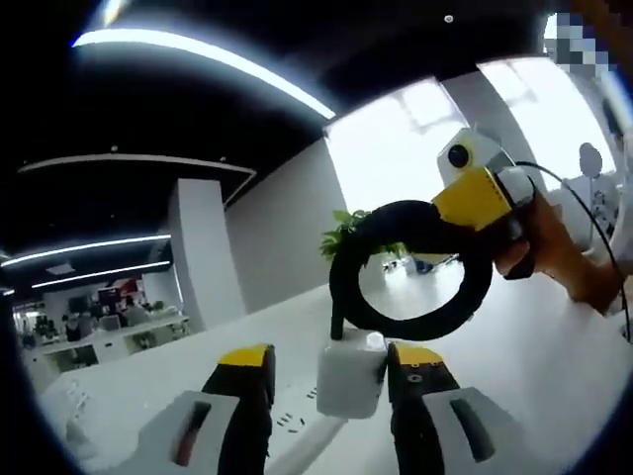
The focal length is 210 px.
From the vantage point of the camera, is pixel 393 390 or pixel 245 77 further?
pixel 245 77

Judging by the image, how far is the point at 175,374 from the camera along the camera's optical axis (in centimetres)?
31.4

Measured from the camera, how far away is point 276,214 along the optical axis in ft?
10.182

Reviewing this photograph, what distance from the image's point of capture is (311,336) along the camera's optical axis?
0.449 metres

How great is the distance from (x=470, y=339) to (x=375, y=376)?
20.9 cm

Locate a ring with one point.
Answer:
(406,269)

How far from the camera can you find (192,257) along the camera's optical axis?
2.368 m

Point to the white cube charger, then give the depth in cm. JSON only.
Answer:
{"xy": [350, 378], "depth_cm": 9.9}

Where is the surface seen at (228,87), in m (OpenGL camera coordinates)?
(-1.004, 1.661, -1.507)

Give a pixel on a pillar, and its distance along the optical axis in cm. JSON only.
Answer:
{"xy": [198, 252], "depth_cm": 246.0}

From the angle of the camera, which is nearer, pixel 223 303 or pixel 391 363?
pixel 391 363

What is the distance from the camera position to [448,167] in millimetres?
163

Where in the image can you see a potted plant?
[331,243]

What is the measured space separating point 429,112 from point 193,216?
131.02 inches

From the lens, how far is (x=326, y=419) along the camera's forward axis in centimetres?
14.5

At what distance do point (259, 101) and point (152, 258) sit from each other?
4270 millimetres

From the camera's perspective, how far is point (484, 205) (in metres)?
0.081

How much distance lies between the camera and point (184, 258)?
232.9 centimetres

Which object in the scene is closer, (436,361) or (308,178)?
(436,361)

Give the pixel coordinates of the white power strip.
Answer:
(295,431)

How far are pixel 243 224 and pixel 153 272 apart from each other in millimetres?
2740

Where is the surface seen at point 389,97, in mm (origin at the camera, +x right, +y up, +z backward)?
(778, 1860, -2002)
